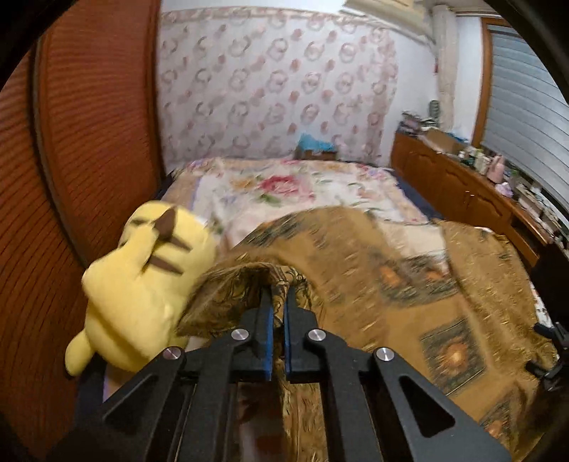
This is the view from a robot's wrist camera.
The distance between the camera and the spot at (202, 412) comes out to 4.3 centimeters.
In the real scene, the spot at (202, 412) and the spot at (302, 77) are separated by 205.0 centimeters, point to point.
Looking through the camera, the spot at (390, 165) is about 205.9 centimeters away.
The depth of the spot at (302, 77) minus the depth of the spot at (360, 189) comes out to 50.9 centimeters.
In this image, the depth of the spot at (253, 169) is roughly 108.7 centimeters.
